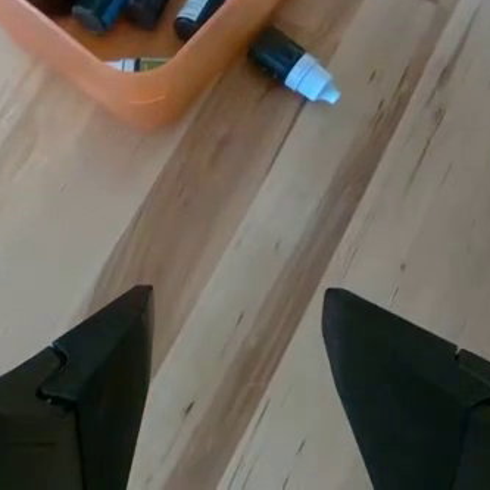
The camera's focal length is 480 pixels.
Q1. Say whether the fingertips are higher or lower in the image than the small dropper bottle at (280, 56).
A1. lower

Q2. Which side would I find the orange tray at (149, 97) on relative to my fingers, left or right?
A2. left

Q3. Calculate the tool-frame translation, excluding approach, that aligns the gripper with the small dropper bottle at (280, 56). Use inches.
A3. 1.0 right, 2.2 up

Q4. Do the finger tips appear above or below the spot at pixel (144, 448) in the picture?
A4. above

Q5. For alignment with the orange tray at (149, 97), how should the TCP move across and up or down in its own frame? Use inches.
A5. 1.3 left, 1.6 up

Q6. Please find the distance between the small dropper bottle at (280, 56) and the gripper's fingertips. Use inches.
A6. 6.1

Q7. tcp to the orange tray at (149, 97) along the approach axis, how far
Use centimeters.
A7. 10.4

